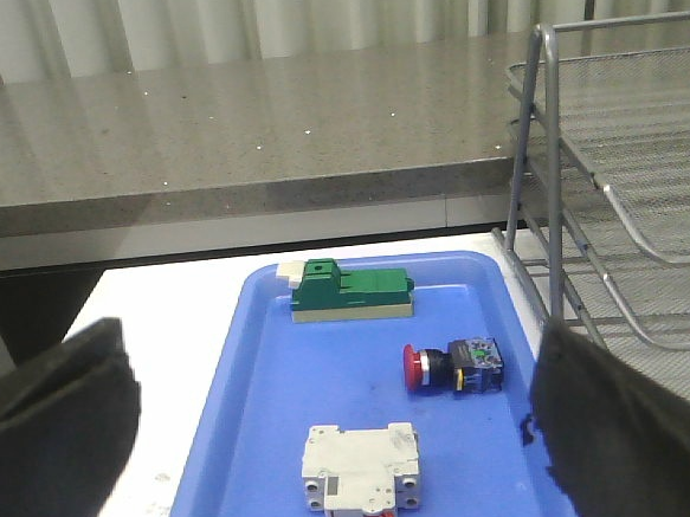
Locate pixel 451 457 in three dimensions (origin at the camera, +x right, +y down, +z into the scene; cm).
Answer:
(7.7, 14.3, 42.7)

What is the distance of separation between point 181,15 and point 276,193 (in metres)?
0.679

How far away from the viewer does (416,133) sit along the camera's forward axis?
0.741m

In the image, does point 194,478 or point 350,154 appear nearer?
point 194,478

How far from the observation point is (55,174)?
73.9 centimetres

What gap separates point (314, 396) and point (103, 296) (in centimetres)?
30.8

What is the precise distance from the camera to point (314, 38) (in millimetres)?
1176

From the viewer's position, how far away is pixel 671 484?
70 millimetres

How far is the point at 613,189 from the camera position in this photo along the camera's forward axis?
1.210 ft

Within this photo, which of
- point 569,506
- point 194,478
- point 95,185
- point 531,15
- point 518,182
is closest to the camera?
point 569,506

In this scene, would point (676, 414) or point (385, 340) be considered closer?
point (676, 414)

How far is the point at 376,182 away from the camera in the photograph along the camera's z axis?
0.663 metres

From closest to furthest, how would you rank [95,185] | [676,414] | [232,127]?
[676,414], [95,185], [232,127]

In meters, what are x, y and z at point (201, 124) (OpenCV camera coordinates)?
(-0.213, -0.199, 0.857)

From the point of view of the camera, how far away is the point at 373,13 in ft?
3.762

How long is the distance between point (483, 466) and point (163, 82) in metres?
0.937

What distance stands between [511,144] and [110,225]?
0.481 meters

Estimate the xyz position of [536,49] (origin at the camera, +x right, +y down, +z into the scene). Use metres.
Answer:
(0.150, -0.164, 0.450)

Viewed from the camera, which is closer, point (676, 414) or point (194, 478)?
point (676, 414)

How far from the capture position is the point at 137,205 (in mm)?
672

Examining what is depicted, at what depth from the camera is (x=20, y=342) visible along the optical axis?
2.557 ft

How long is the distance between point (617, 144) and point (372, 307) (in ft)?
0.853

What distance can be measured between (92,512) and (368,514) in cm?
30.0
